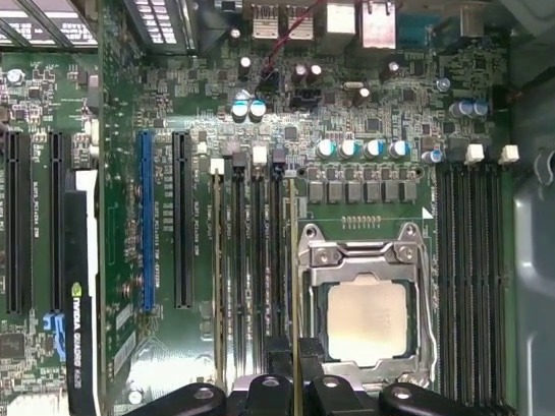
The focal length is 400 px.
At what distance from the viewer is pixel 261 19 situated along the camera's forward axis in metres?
0.20

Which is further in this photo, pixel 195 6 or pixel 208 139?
pixel 208 139

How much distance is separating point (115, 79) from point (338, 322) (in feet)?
0.52

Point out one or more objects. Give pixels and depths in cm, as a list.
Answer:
- processor socket (372, 307): 21.5 cm

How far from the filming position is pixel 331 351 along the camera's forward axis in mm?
213

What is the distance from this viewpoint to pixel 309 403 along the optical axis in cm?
11.7

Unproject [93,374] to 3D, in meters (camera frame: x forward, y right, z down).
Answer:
(0.138, -0.064, 0.058)

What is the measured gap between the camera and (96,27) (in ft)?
0.47

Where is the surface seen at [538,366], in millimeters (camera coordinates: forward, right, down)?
(221, 141, 86)

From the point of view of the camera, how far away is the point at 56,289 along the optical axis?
199mm

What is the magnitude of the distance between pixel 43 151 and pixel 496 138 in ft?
0.81

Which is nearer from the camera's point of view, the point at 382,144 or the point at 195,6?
the point at 195,6

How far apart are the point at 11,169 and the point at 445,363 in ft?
0.82

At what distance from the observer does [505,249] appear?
232mm

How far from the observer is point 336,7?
0.19 meters

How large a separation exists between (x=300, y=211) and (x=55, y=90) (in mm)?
142

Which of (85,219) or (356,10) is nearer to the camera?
(85,219)

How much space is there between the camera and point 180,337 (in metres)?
0.21
